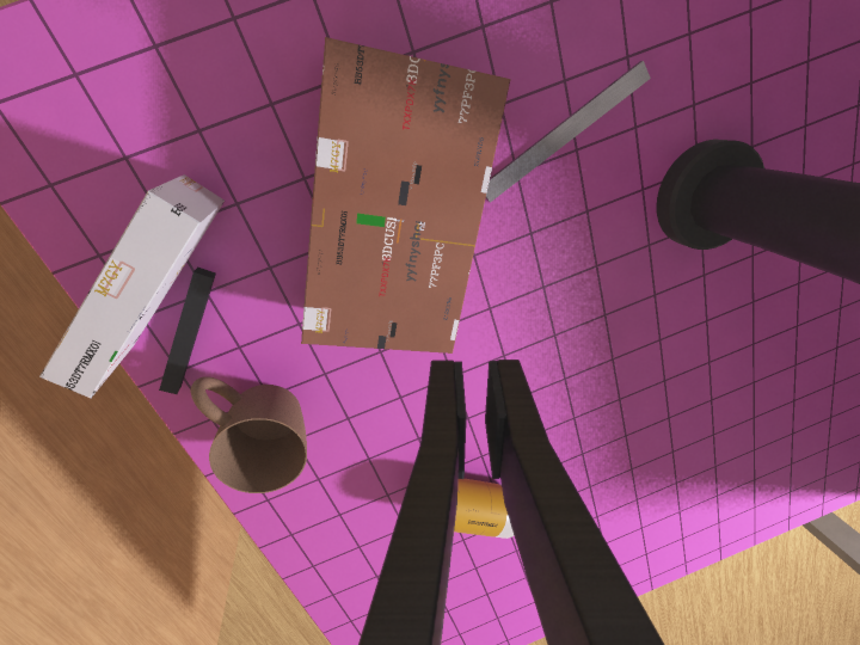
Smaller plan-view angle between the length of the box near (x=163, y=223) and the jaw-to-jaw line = 51 degrees
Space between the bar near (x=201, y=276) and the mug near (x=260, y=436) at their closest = 16 millimeters
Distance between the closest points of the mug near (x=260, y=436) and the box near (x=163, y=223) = 48 millimeters
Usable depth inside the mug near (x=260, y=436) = 57 millimeters
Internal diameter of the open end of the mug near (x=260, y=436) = 68 millimeters
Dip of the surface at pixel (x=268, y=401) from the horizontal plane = 84 degrees
